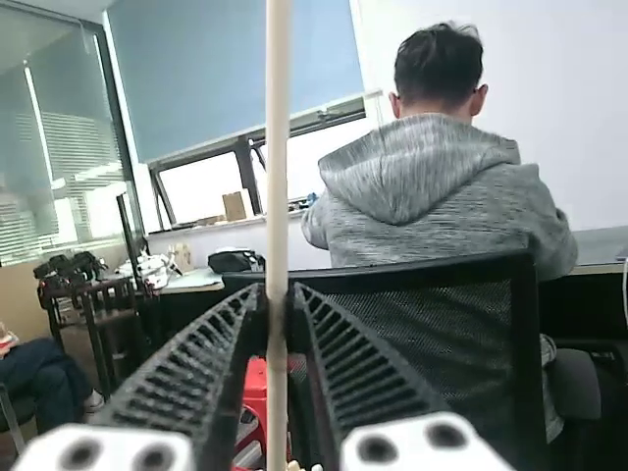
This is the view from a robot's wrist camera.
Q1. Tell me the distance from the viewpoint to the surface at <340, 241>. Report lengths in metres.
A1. 0.8 m

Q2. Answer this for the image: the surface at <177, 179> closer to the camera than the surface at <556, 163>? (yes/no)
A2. No

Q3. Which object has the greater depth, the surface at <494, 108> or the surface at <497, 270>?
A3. The surface at <494, 108>

